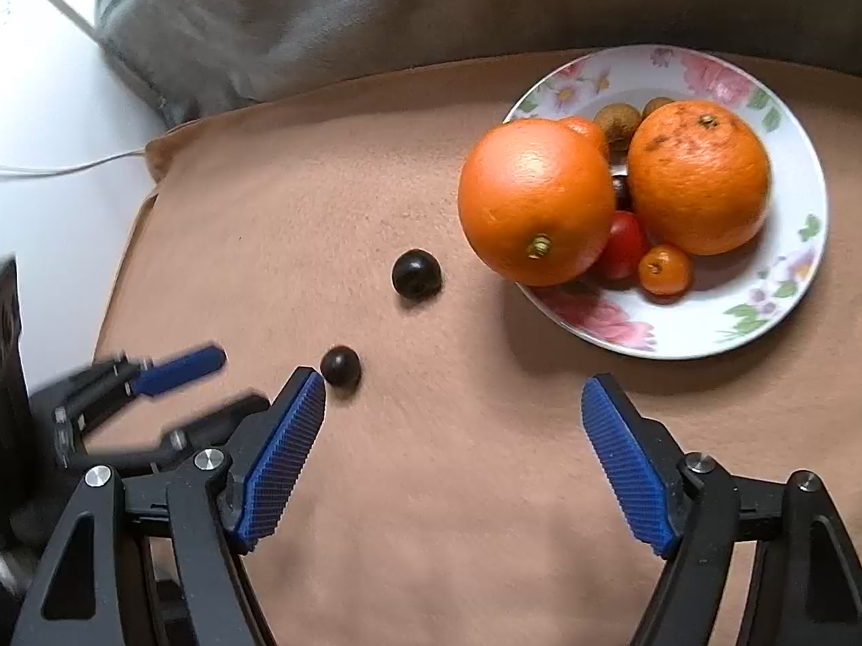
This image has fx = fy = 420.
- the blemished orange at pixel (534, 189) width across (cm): 5.8
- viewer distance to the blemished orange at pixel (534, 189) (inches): 5.2
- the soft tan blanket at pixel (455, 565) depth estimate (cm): 16.7
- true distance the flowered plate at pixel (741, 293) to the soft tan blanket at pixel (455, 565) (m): 0.185
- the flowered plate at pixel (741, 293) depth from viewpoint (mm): 150
